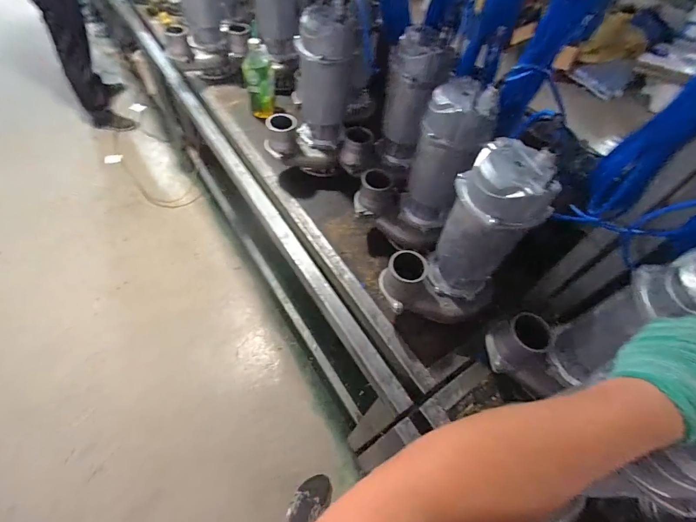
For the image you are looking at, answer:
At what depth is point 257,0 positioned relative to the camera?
106.8cm

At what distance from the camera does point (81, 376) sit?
1.561 meters

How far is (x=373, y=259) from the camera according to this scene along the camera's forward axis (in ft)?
2.885

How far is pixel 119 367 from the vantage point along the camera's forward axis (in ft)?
5.105

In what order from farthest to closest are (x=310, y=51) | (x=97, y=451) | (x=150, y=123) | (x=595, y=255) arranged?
(x=150, y=123) → (x=97, y=451) → (x=310, y=51) → (x=595, y=255)

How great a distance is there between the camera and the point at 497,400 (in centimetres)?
68.3

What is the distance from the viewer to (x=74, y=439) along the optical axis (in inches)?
55.76

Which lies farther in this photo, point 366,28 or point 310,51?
point 366,28

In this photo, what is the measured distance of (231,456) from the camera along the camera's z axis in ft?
4.451

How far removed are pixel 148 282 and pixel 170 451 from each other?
0.811 m

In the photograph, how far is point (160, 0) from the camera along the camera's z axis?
4.608ft

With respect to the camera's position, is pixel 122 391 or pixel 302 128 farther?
pixel 122 391

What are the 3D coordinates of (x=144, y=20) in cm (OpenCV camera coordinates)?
(-92.3, -109.1, 154.4)

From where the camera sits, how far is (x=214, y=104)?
3.835 ft

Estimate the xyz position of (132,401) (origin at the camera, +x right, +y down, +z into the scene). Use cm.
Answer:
(-93.7, 61.1, 148.2)

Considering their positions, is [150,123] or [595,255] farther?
[150,123]

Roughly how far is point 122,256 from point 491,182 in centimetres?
192.5

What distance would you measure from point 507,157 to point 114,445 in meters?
1.730

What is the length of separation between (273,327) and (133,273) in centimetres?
82.4

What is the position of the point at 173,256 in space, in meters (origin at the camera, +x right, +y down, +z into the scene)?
(-0.904, -0.021, 1.760)

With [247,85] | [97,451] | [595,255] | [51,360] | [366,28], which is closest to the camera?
[595,255]

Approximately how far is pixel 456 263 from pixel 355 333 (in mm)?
263

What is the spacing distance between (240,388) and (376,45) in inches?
52.97
